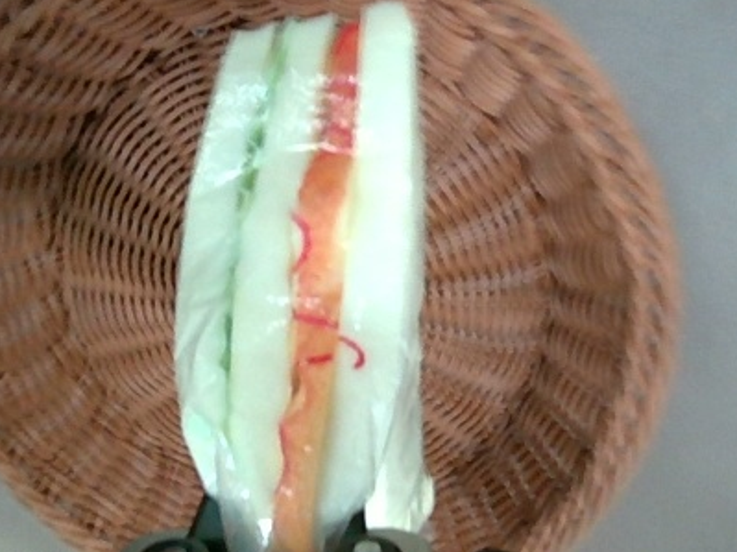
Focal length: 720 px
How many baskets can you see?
I can see one basket.

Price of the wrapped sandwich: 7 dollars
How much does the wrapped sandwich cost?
The wrapped sandwich costs 7 dollars.

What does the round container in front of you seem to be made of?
It seems to be made of woven brown wicker or a wicker-like material.

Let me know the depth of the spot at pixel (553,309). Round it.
Approximately 29 cm

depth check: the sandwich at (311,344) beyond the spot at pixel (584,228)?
No

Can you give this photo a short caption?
Wrapped sandwich over a woven basket

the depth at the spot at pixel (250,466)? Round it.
Approximately 14 cm

